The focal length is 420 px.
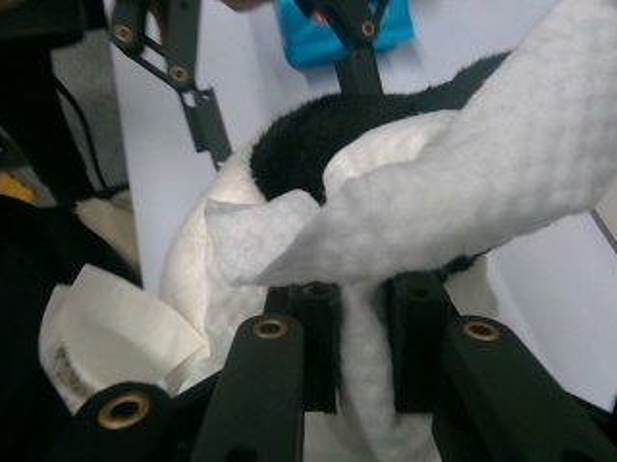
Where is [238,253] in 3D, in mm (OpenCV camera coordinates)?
(-16, 5, 96)

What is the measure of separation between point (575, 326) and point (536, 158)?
26.2 cm

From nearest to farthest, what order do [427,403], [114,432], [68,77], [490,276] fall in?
1. [114,432]
2. [427,403]
3. [490,276]
4. [68,77]

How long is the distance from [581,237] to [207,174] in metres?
0.293

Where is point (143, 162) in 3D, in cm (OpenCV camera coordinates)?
(-14.3, -6.0, 36.4)

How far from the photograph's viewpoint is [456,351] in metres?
0.065

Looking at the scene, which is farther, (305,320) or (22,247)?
(22,247)

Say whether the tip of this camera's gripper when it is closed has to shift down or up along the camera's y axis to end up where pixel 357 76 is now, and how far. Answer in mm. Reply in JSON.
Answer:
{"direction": "up", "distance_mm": 69}

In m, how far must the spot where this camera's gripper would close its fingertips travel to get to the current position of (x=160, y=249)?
0.243

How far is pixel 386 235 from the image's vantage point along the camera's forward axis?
7.1 centimetres

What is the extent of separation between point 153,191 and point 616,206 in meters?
0.345

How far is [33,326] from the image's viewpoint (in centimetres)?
32.7

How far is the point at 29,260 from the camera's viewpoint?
35.7 cm

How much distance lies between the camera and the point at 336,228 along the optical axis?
0.237 feet

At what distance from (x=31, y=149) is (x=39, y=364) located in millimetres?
341

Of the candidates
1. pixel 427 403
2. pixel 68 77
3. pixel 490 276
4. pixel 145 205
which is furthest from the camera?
pixel 68 77

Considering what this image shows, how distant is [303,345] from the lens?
6.7 cm

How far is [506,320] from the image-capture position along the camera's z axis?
27.9 cm

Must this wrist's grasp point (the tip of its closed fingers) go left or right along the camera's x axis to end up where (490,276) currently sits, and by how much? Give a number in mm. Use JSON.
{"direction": "right", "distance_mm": 119}

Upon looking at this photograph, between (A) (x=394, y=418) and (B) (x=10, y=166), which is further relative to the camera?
(B) (x=10, y=166)

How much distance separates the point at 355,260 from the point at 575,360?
25.9 centimetres

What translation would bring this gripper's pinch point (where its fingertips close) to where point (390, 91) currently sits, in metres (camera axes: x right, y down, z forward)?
(0.066, -0.134, 0.270)

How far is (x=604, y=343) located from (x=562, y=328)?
0.084ft

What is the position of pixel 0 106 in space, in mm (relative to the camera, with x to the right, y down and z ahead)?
(-352, -143, 476)

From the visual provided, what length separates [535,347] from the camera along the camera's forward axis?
0.269m

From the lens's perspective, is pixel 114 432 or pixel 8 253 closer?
pixel 114 432

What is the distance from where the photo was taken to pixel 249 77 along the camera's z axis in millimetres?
403
